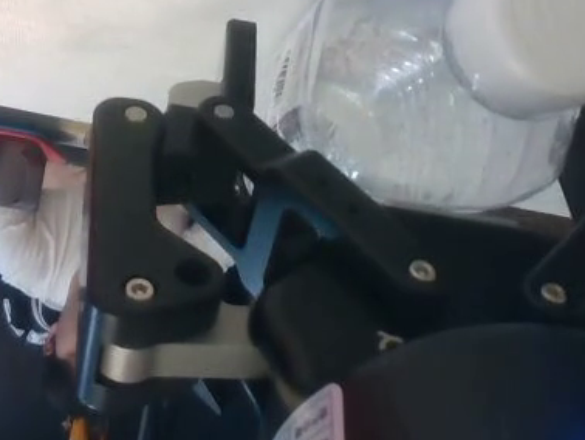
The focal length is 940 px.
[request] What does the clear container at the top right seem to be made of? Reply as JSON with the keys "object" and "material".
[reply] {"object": "clear container", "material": "plastic"}
[request] Please estimate how far the spot at (70, 146) lies from the spot near (550, 14). No need to be exact. Write numbers in words.
[reply] One hundred thirty-two centimetres.
[request] Camera distance of the spot near (550, 14)? No need to be exact. Write numbers in words.
[reply] Seventeen centimetres.
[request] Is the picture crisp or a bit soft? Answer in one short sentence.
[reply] The picture is a bit soft and lacks fine detail.
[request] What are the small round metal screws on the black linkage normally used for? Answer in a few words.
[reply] Fastening parts together
